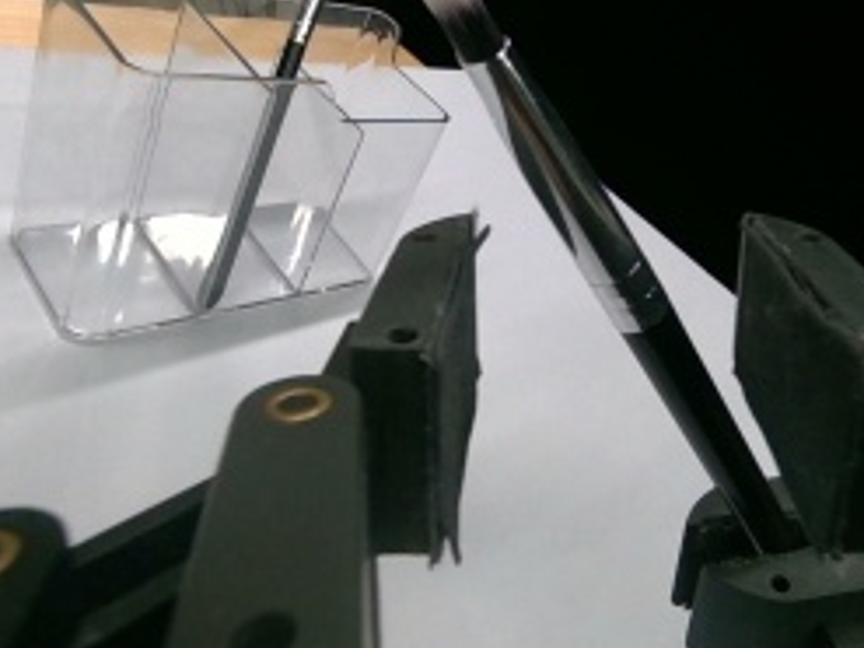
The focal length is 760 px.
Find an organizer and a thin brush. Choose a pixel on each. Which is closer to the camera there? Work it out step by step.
Organizer: pixel (159, 89), depth ≈ 20.2 cm
Thin brush: pixel (564, 183), depth ≈ 8.6 cm
Compare the depths: 8.6 < 20.2
Closer to the camera: thin brush
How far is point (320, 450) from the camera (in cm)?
6.1
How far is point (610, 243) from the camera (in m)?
0.089
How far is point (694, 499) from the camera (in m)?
0.317
